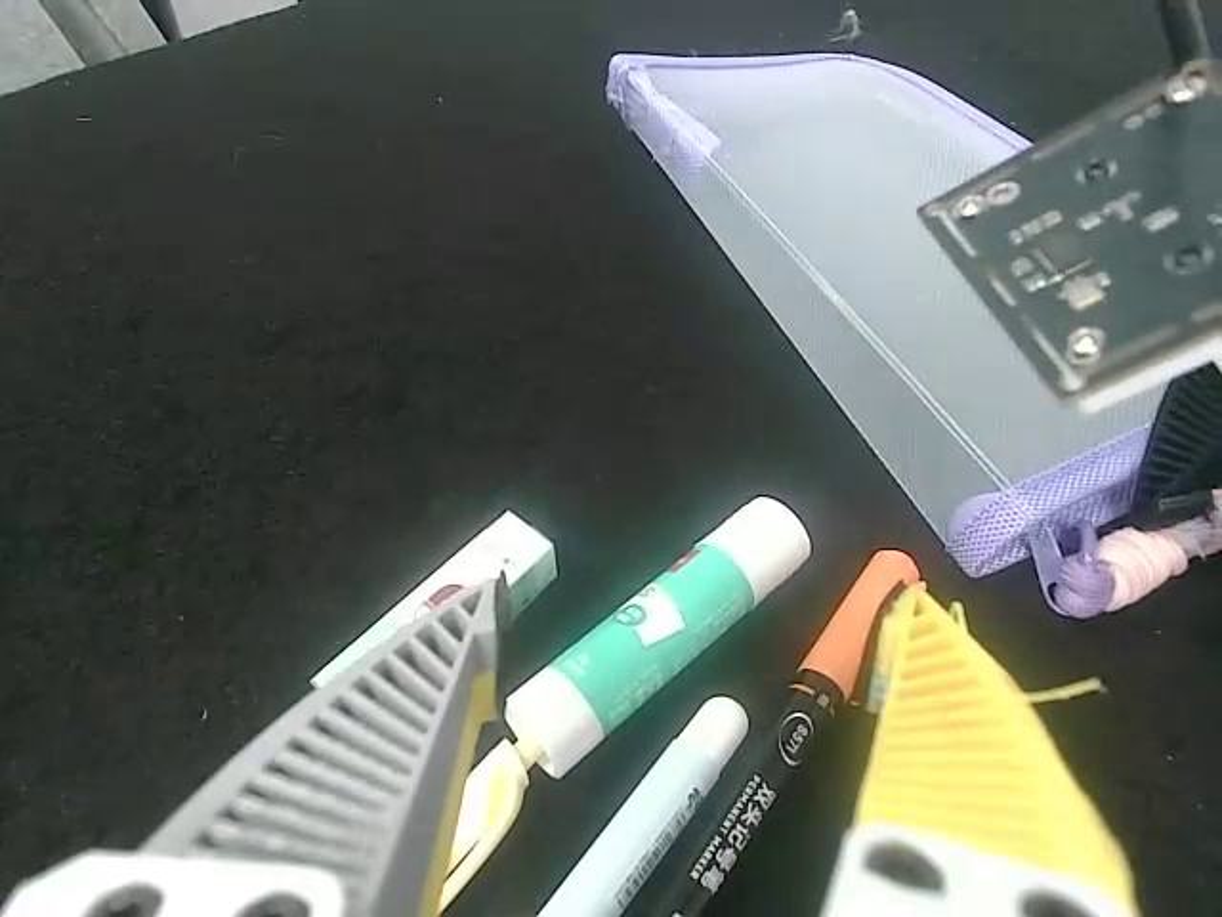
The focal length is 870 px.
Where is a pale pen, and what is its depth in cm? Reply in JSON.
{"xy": [650, 812], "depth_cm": 17.8}
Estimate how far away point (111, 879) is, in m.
0.069
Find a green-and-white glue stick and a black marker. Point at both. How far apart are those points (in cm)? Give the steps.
Green-and-white glue stick: at (659, 631), depth ≈ 19.7 cm
Black marker: at (802, 707), depth ≈ 19.1 cm
Gap across the image ≈ 3.5 cm
Depth gap = 19.7 - 19.1 = 0.6 cm
Distance = sqrt(gap across the image^2 + depth gap^2) = sqrt(3.5^2 + 0.6^2) = 3.6 cm
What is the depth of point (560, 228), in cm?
31.0
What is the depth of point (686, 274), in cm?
29.3
